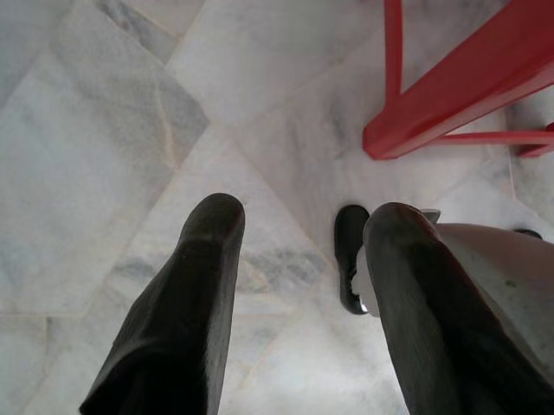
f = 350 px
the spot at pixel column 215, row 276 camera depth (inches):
2.6
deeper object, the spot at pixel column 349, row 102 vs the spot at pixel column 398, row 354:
spot at pixel column 349, row 102
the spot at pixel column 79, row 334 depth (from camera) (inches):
25.9
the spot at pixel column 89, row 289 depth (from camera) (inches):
25.8
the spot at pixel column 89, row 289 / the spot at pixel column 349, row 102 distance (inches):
23.3
